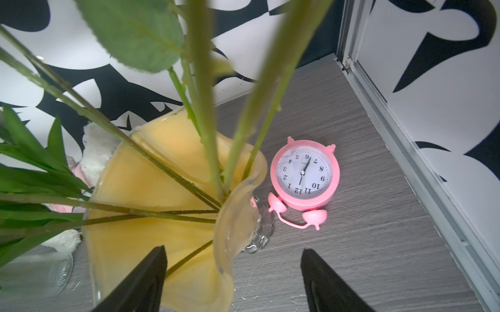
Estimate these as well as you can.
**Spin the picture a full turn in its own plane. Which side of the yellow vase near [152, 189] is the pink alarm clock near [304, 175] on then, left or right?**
Right

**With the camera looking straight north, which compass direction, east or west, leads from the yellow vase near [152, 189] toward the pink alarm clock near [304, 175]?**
East

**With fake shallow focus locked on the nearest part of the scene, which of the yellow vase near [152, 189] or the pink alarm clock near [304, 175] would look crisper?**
The yellow vase

